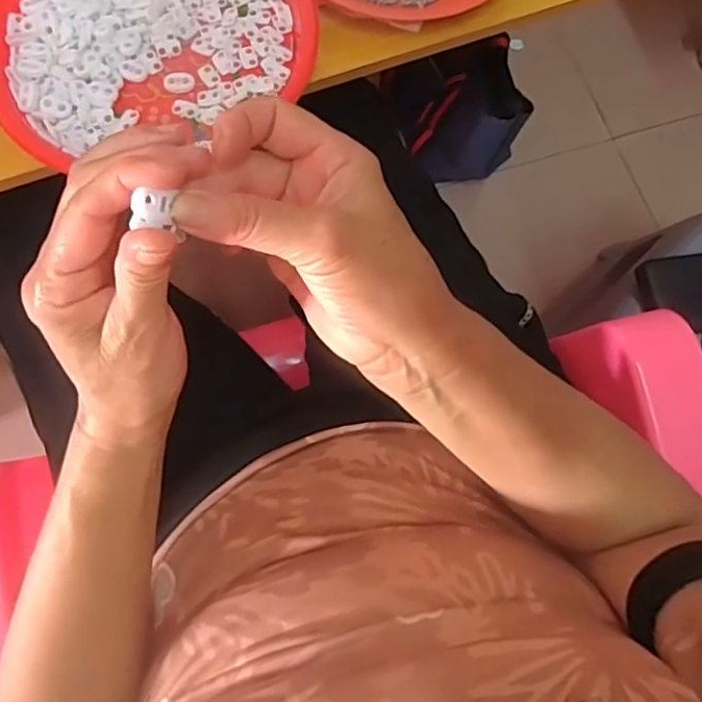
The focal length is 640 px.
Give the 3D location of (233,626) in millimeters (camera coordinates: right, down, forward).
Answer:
(-58, 127, 330)

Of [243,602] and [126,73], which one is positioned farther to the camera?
[126,73]

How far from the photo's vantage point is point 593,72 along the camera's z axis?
0.97 meters

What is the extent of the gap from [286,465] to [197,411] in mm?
256

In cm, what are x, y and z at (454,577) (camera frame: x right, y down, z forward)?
(4.7, 10.3, 33.2)

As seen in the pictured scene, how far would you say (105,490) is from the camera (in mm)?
299

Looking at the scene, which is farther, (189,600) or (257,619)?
(189,600)

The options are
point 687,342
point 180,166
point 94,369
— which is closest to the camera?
point 180,166

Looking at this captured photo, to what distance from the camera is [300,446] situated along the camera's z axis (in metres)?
0.41

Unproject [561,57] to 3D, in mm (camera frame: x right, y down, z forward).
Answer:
(333, -473, 972)

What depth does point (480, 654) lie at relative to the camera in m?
0.28

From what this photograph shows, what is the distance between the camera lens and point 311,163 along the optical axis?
10.25 inches

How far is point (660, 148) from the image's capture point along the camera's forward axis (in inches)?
38.73

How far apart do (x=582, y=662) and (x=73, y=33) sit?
475 millimetres

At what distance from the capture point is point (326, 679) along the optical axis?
284 millimetres

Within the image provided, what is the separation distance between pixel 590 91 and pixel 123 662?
977 mm

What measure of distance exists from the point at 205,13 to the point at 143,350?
0.31 metres

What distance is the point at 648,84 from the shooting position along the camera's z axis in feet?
3.22

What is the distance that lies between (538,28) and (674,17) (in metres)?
0.21

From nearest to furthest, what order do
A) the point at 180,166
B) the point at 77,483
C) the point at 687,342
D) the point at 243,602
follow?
the point at 180,166 < the point at 77,483 < the point at 243,602 < the point at 687,342

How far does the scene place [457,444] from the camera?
326 millimetres

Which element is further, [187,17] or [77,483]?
[187,17]

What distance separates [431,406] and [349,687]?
114mm
